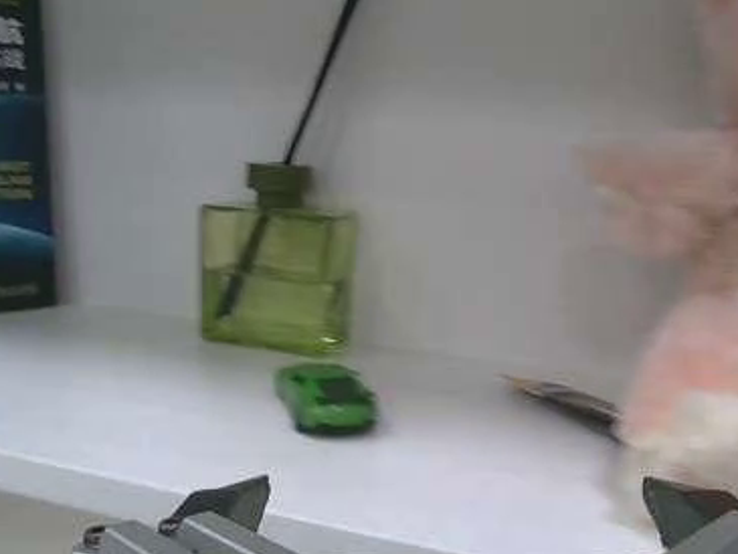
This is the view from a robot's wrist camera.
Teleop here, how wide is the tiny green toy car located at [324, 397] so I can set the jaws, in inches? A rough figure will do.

2 inches.

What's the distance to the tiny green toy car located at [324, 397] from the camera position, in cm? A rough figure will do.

36 centimetres.

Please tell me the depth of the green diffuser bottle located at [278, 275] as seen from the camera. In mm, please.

495 millimetres.

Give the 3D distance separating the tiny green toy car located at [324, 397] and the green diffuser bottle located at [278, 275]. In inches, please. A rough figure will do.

6 inches.

